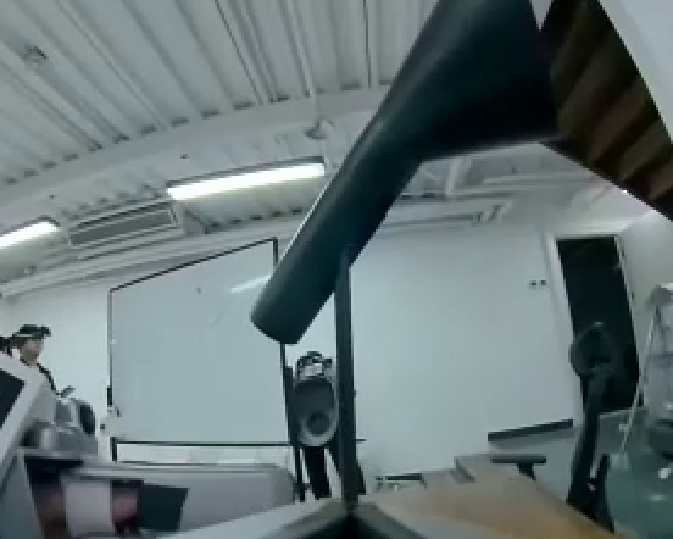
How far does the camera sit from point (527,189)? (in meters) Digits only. 3.30
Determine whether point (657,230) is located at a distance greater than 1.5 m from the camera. yes
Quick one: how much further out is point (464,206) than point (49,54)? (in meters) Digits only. 1.77
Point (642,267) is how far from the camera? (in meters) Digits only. 3.34
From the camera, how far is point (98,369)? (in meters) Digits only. 3.72
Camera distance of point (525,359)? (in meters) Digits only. 3.48
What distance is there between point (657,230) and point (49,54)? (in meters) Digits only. 5.20
